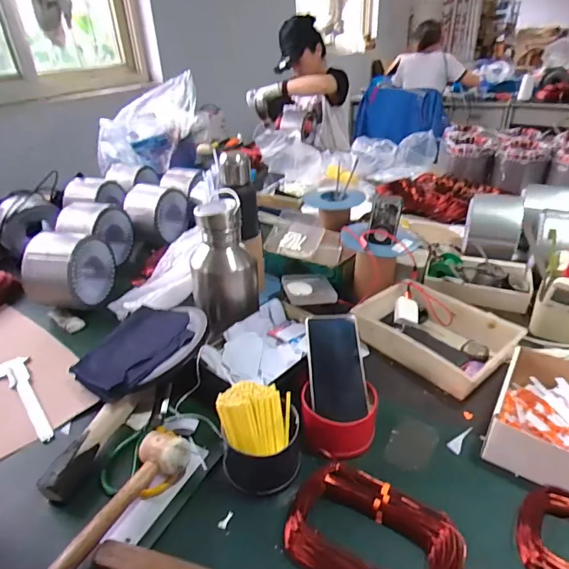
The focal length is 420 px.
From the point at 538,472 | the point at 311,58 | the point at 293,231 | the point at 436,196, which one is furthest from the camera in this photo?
the point at 311,58

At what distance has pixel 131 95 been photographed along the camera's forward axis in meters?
2.409

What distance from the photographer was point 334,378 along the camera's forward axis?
592mm

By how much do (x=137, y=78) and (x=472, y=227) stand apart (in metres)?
2.253

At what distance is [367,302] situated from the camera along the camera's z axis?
2.589 ft

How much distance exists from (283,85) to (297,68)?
0.643 ft

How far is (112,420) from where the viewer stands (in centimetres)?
57.5

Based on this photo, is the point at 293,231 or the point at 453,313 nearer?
the point at 453,313

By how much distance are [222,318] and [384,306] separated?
308 millimetres

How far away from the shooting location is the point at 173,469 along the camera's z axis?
19.94 inches

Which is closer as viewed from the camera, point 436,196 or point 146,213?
point 146,213

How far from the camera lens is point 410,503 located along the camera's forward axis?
1.565 ft

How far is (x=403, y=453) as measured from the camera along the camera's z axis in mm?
568

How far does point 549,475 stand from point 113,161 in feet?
5.146

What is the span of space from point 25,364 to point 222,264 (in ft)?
1.274

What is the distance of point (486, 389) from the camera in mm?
651

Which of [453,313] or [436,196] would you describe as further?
[436,196]

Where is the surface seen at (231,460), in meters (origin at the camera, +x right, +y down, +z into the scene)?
(-0.066, 0.219, 0.518)

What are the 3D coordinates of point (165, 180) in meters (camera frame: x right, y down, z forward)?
(-0.354, -0.310, 1.244)

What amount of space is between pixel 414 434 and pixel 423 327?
27.1 cm

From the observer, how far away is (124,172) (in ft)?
4.451

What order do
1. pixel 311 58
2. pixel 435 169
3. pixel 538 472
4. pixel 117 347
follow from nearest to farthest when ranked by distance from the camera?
pixel 538 472 → pixel 117 347 → pixel 435 169 → pixel 311 58

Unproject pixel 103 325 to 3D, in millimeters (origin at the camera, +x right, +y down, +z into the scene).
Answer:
(-377, 85, 869)
